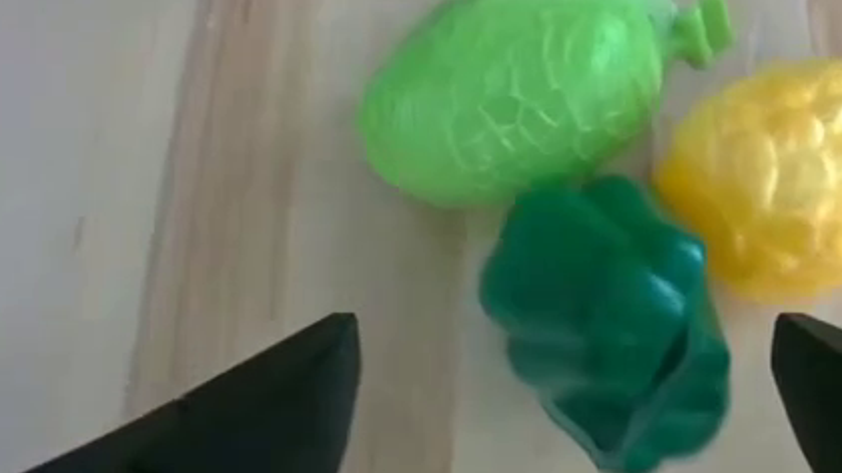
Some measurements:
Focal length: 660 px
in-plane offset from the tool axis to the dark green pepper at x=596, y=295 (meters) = right: 0.002 / up: 0.009
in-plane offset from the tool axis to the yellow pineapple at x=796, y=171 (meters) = right: 0.040 / up: 0.024
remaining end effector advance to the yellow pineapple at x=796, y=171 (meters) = 0.020
